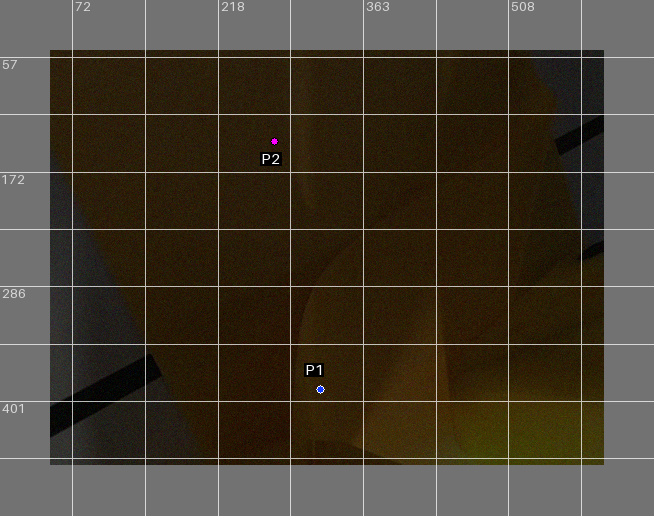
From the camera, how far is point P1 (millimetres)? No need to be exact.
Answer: 92 millimetres
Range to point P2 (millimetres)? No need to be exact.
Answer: 90 millimetres
